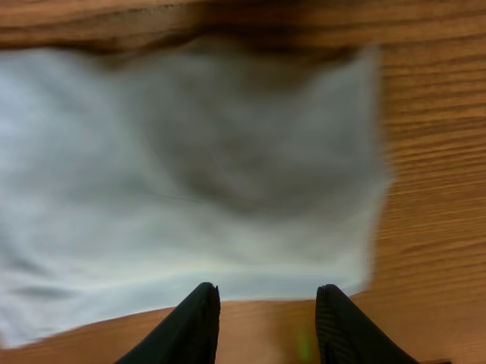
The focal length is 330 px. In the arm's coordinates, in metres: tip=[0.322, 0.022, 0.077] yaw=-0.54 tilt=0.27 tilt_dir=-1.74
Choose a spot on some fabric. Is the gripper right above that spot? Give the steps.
Fabric: pixel (169, 171)
Going straight down, the gripper lands at: (249, 144)
Offset right in the picture ~ -0.041 m
Offset up in the picture ~ -0.014 m
Picture right, in the arm's axes = (cos(yaw), sin(yaw)) = (cos(-0.54), sin(-0.54)) = (0.858, -0.514)
Picture up, in the arm's axes = (-sin(yaw), cos(yaw)) = (0.514, 0.858)
Move = offset right * picture right + offset up * picture up = -0.041 * (0.858, -0.514) + (-0.014) * (0.514, 0.858) = (-0.042, 0.009) m
Target = tip + move = (0.322, 0.022) + (-0.042, 0.009) = (0.280, 0.031) m
Length of the move = sqrt((-0.042)**2 + 0.009**2) = 0.043 m
Lined up (within 0.02 m)? 0.043 >= 0.02, so no
